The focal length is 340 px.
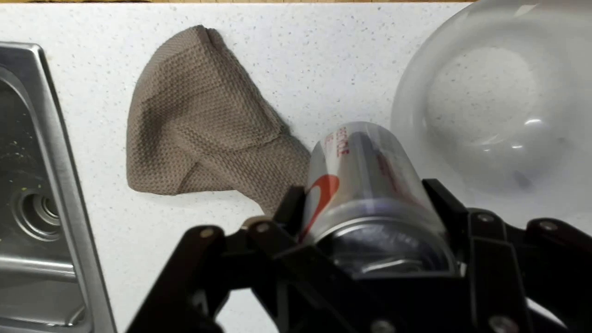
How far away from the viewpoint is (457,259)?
120 mm

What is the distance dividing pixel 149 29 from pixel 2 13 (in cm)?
17.9

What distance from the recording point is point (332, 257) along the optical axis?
0.12m

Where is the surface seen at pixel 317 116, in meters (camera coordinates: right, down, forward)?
(0.021, -0.057, 0.378)

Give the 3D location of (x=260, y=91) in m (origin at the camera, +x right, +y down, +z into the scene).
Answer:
(-0.042, -0.083, 0.374)

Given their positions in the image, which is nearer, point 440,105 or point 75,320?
point 440,105

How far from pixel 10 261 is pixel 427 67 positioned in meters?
0.70

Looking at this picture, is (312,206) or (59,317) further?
(59,317)

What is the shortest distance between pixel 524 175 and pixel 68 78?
20.71 inches

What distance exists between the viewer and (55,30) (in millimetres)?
388

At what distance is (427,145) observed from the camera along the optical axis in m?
0.35

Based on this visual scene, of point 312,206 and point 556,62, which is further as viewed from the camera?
point 556,62

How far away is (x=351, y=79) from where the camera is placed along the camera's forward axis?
0.36m

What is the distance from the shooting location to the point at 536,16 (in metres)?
0.30

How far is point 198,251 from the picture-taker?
0.11m

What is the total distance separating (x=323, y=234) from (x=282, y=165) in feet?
0.85

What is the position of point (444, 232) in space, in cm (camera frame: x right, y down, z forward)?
(5.2, 2.3, 12.0)

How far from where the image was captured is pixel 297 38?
0.35 metres

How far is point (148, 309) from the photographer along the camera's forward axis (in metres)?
0.08

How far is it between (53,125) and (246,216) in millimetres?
271

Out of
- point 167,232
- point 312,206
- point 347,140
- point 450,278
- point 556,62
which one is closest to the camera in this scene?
point 450,278

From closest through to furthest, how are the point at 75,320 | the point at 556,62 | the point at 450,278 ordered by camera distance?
the point at 450,278, the point at 556,62, the point at 75,320

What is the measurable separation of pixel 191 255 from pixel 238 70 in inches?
11.31
